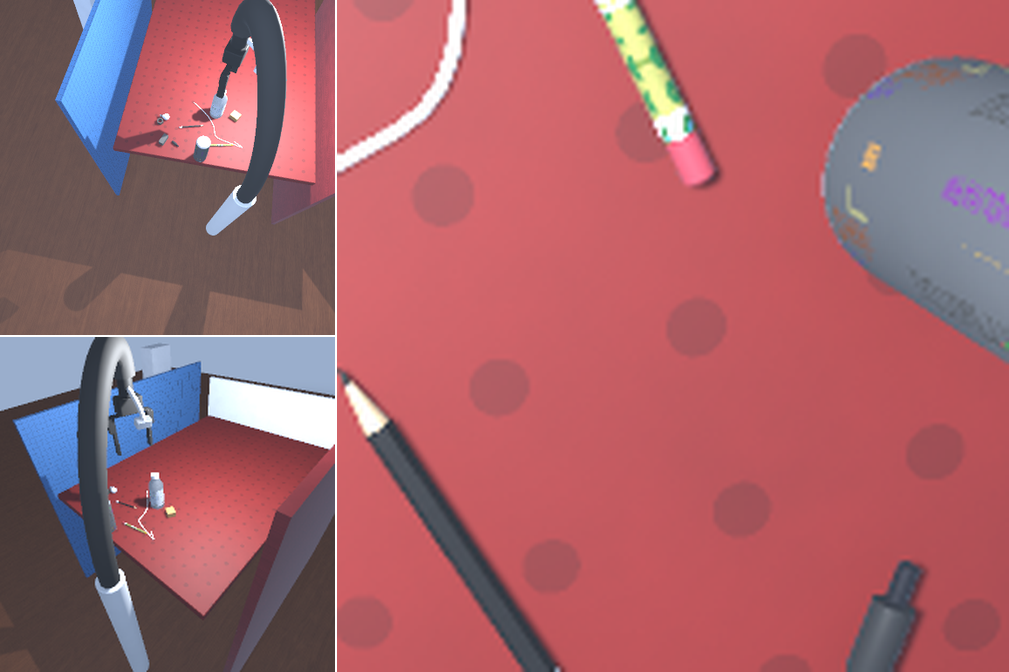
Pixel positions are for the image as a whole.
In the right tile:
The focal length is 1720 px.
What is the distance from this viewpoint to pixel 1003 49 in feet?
1.365

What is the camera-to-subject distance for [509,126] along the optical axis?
1.292ft

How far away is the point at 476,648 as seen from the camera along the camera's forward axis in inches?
16.77

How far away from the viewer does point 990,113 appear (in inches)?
13.87

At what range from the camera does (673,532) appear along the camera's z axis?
0.430m
